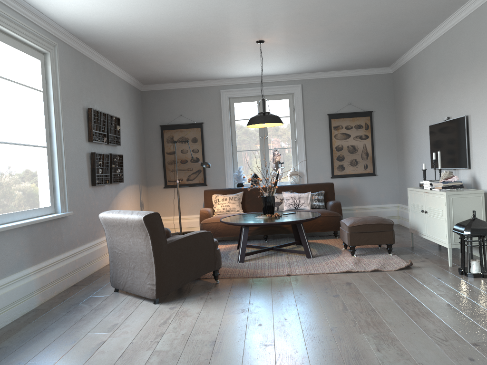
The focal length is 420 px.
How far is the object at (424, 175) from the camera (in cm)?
506.6
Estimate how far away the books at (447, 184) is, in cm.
461.0
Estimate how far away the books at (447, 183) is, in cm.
461.5
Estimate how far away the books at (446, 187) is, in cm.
461.7
